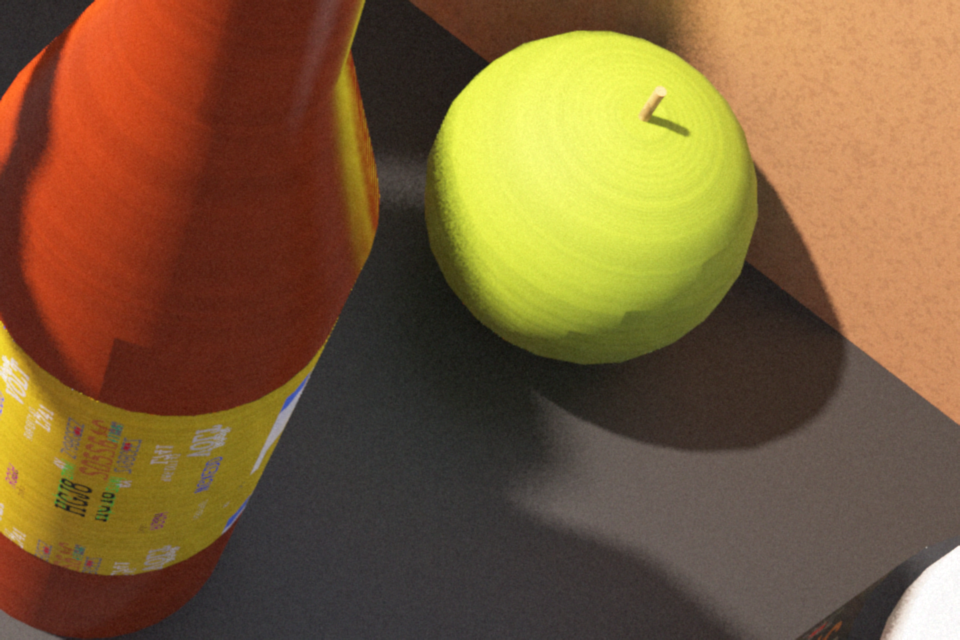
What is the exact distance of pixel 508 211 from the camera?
1.345 feet

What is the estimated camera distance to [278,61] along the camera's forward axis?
0.243 meters

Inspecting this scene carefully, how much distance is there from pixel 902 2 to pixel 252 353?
183mm

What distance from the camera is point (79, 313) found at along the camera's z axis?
27.9cm

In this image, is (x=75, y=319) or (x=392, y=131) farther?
(x=392, y=131)

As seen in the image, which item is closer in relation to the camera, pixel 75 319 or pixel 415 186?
pixel 75 319

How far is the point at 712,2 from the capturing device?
435mm

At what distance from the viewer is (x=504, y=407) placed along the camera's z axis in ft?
1.482

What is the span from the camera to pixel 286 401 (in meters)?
0.322

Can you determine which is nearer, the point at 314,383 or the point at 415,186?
the point at 314,383

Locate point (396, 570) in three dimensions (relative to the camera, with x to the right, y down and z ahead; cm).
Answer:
(-1.8, 5.5, 42.6)

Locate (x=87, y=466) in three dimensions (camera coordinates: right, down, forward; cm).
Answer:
(-6.5, 2.4, 32.1)

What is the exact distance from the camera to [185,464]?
0.321 m

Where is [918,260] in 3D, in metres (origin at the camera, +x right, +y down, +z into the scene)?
(0.103, -0.014, 0.454)

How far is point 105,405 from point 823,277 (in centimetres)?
22.9

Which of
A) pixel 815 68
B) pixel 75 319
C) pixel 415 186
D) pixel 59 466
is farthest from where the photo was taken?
pixel 415 186

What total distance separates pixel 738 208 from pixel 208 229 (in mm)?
182

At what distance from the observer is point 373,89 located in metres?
0.481

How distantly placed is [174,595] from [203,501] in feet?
0.187

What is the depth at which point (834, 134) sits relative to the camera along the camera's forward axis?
44.2cm

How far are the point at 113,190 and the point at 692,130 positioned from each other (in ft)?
0.592

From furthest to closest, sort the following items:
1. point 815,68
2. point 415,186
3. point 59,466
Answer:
point 415,186 > point 815,68 > point 59,466

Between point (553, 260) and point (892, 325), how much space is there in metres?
0.109
